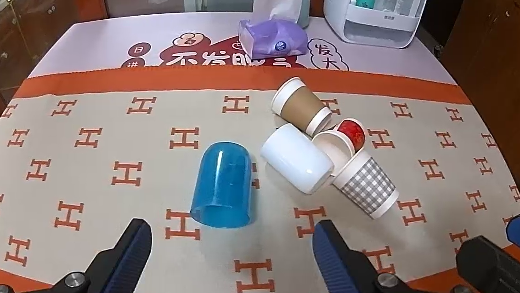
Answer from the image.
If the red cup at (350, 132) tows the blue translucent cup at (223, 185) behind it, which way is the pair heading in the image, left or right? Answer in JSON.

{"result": "right"}

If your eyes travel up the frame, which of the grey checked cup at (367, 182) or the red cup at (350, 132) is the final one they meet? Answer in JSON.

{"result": "the red cup"}

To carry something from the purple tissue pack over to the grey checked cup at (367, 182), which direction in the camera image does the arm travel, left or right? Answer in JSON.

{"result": "right"}

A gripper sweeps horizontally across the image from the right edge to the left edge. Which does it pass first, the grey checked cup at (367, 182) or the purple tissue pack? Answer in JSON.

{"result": "the grey checked cup"}

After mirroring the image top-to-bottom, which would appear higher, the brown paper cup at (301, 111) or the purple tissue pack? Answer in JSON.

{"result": "the brown paper cup"}

